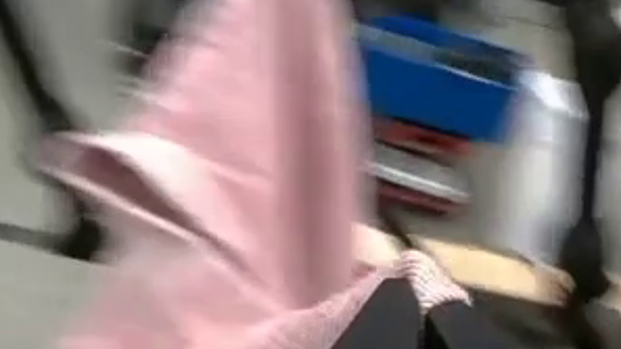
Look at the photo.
1. In this image, which is closer: the spot at pixel (609, 47) or the spot at pixel (523, 329)?
the spot at pixel (609, 47)
2. Next: the spot at pixel (603, 65) or the spot at pixel (586, 274), which is closer to the camera?
the spot at pixel (603, 65)
3. Need the camera-distance difference: the spot at pixel (76, 82) minus the spot at pixel (573, 149). Use centimeters. Round it. Don't use digits.
two hundred twenty-four centimetres
4. What is the depth value of the spot at pixel (617, 24) in centimeters? Round it. Don't use digits.
fifty-eight centimetres
5. If I drew a straight line from the spot at pixel (573, 149) to the spot at pixel (586, 274), how long would it be in centimeters? Round it. Don't use digits.
fifteen centimetres
